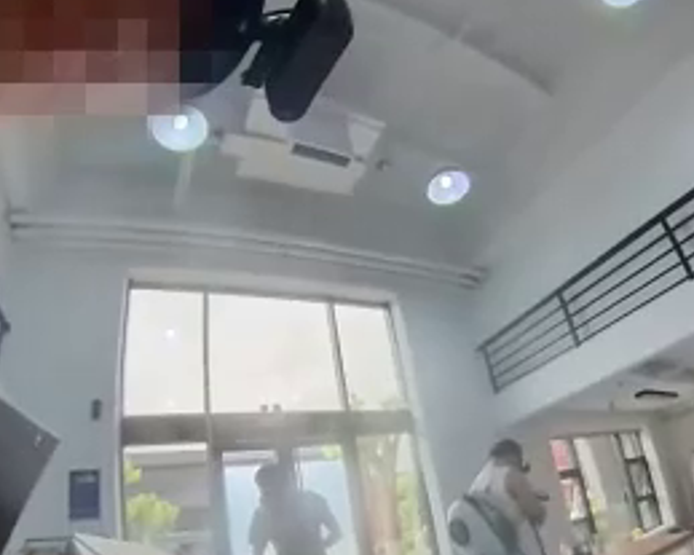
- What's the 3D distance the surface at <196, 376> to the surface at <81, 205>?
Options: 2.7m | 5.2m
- 2.7m
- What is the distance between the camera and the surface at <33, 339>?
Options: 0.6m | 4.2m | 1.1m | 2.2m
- 4.2m
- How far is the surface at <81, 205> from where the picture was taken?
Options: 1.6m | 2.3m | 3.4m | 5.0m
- 5.0m
